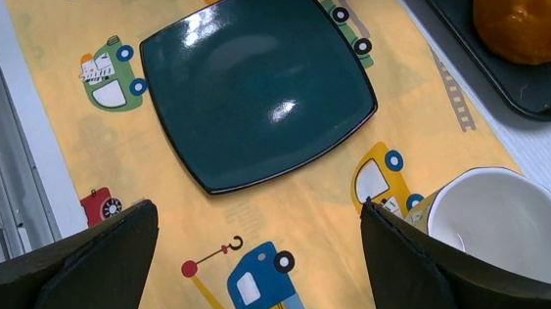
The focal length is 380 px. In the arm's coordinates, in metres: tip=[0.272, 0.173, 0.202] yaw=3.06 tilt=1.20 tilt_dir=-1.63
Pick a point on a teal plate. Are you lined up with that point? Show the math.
Teal plate: at (258, 84)
Spot straight below the gripper: (276, 254)
Gap right in the picture ≈ -0.016 m
Gap up in the picture ≈ 0.150 m
Picture right, in the arm's axes = (cos(yaw), sin(yaw)) = (cos(3.06), sin(3.06)) = (-0.997, 0.082)
Picture up, in the arm's axes = (-sin(yaw), cos(yaw)) = (-0.082, -0.997)
Move = gap right × picture right + gap up × picture up = -0.016 × (-0.997, 0.082) + 0.150 × (-0.082, -0.997) = (0.004, -0.151) m
New position = tip + move = (0.272, 0.173) + (0.004, -0.151) = (0.276, 0.022) m
Distance to move = √(0.004² + (-0.151)²) = 0.151 m
Lined up (within 0.02 m)? 0.151 ≥ 0.02, so no
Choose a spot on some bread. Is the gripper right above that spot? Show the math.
Bread: at (530, 3)
Spot straight below the gripper: (276, 254)
Gap right in the picture ≈ 0.209 m
Gap up in the picture ≈ 0.196 m
Picture right, in the arm's axes = (cos(yaw), sin(yaw)) = (cos(3.06), sin(3.06)) = (-0.997, 0.082)
Picture up, in the arm's axes = (-sin(yaw), cos(yaw)) = (-0.082, -0.997)
Move = gap right × picture right + gap up × picture up = 0.209 × (-0.997, 0.082) + 0.196 × (-0.082, -0.997) = (-0.224, -0.178) m
New position = tip + move = (0.272, 0.173) + (-0.224, -0.178) = (0.048, -0.005) m
Distance to move = √((-0.224)² + (-0.178)²) = 0.286 m
Lined up (within 0.02 m)? 0.286 ≥ 0.02, so no
